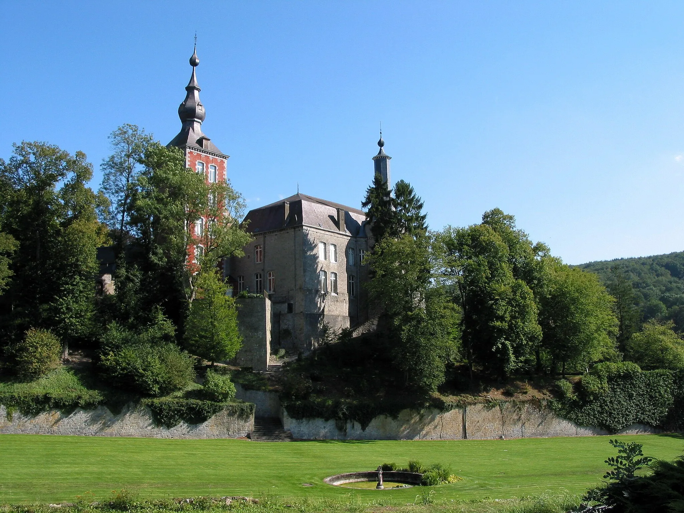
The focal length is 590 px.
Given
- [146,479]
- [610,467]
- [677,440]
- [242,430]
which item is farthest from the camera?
[677,440]

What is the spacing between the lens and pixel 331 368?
113ft

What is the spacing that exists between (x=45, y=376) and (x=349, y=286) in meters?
21.7

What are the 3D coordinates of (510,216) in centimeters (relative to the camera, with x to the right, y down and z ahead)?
(1191, -279, 4128)

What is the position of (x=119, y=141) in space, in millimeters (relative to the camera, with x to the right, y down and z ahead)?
(-13288, -6878, 34875)

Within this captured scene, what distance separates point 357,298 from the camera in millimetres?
43094

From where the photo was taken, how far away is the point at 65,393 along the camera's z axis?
2517 cm

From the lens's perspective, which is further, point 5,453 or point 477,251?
point 477,251

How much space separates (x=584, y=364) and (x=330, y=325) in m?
16.8

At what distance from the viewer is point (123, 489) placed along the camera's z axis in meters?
14.4

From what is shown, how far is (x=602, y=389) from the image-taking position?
36.9 m

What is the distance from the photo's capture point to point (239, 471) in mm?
19547

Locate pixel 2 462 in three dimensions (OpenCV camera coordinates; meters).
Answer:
(-10.69, 6.47, 18.42)

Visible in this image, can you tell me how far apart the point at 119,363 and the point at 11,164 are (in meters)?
12.0

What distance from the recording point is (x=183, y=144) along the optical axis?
39344 millimetres

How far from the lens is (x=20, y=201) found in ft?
97.9

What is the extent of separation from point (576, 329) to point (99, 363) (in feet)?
91.6

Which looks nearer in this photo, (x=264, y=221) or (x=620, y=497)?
(x=620, y=497)

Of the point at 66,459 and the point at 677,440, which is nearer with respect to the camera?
the point at 66,459

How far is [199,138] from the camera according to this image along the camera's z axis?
40375 mm

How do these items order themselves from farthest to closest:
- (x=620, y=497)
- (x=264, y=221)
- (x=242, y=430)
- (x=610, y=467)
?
(x=264, y=221) → (x=242, y=430) → (x=610, y=467) → (x=620, y=497)

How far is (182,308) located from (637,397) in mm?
29346

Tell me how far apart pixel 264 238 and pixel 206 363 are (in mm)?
11667
